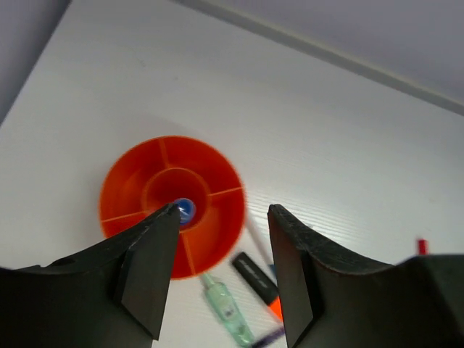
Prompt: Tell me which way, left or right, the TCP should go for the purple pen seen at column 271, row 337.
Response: right

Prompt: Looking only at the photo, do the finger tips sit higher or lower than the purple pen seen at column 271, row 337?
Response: higher

